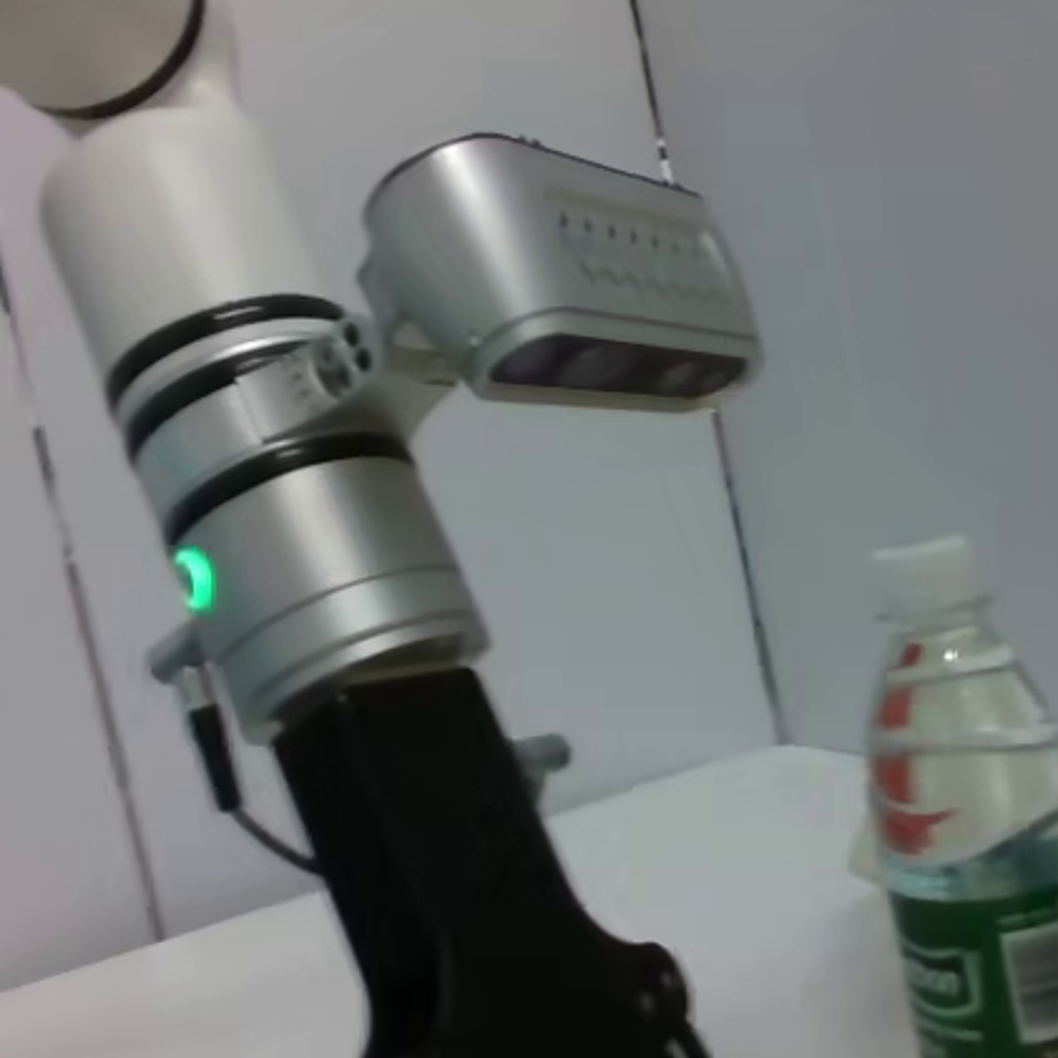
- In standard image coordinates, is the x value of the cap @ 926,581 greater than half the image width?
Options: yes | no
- yes
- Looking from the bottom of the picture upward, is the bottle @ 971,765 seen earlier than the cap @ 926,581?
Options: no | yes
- yes
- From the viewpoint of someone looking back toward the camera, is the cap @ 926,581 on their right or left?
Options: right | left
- left
